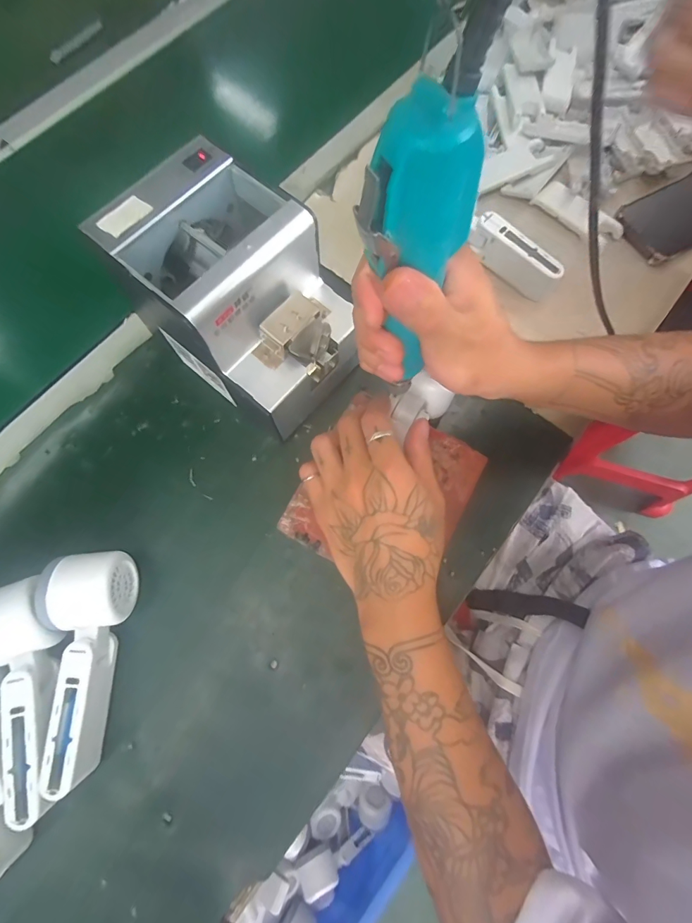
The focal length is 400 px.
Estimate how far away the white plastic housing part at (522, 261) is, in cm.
42.6
